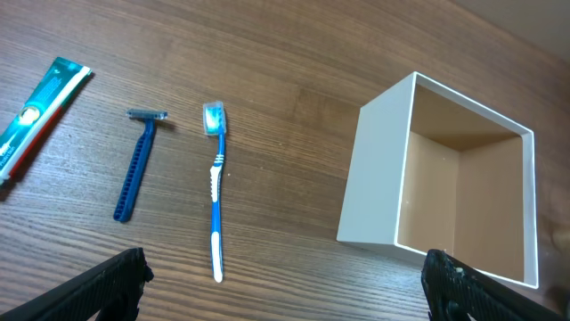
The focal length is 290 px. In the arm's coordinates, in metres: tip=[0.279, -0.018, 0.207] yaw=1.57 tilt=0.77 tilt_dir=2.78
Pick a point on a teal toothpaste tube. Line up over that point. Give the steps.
Teal toothpaste tube: at (66, 74)
Spot straight below the gripper: (215, 244)
Error right in the image: about -0.154 m
Error up in the image: about 0.159 m
Image right, in the arm's axes = (cos(yaw), sin(yaw)) = (cos(1.57), sin(1.57)) = (0.001, 1.000)
Image up, in the arm's axes = (-sin(yaw), cos(yaw)) = (-1.000, 0.001)
Move = error right * image right + error up * image up = -0.154 * (0.001, 1.000) + 0.159 * (-1.000, 0.001) = (-0.159, -0.154) m
Target = tip + move = (0.279, -0.018) + (-0.159, -0.154) = (0.120, -0.172) m
Length of the move = sqrt((-0.159)^2 + (-0.154)^2) = 0.221 m
Lined up before moving (within 0.02 m)? 0.221 >= 0.02, so no
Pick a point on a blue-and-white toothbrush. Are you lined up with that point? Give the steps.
Blue-and-white toothbrush: at (215, 115)
Spot straight below the gripper: (215, 244)
Error right in the image: about -0.010 m
Error up in the image: about 0.135 m
Image right, in the arm's axes = (cos(yaw), sin(yaw)) = (cos(1.57), sin(1.57)) = (0.001, 1.000)
Image up, in the arm's axes = (-sin(yaw), cos(yaw)) = (-1.000, 0.001)
Move = error right * image right + error up * image up = -0.010 * (0.001, 1.000) + 0.135 * (-1.000, 0.001) = (-0.135, -0.010) m
Target = tip + move = (0.279, -0.018) + (-0.135, -0.010) = (0.144, -0.028) m
Length of the move = sqrt((-0.135)^2 + (-0.010)^2) = 0.135 m
Lined up (within 0.02 m)? 0.135 >= 0.02, so no
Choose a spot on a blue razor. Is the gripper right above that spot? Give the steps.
Blue razor: at (126, 204)
Spot straight below the gripper: (215, 244)
Error right in the image: about -0.085 m
Error up in the image: about 0.036 m
Image right, in the arm's axes = (cos(yaw), sin(yaw)) = (cos(1.57), sin(1.57)) = (0.001, 1.000)
Image up, in the arm's axes = (-sin(yaw), cos(yaw)) = (-1.000, 0.001)
Move = error right * image right + error up * image up = -0.085 * (0.001, 1.000) + 0.036 * (-1.000, 0.001) = (-0.036, -0.085) m
Target = tip + move = (0.279, -0.018) + (-0.036, -0.085) = (0.243, -0.103) m
Length of the move = sqrt((-0.036)^2 + (-0.085)^2) = 0.092 m
Lined up (within 0.02 m)? 0.092 >= 0.02, so no
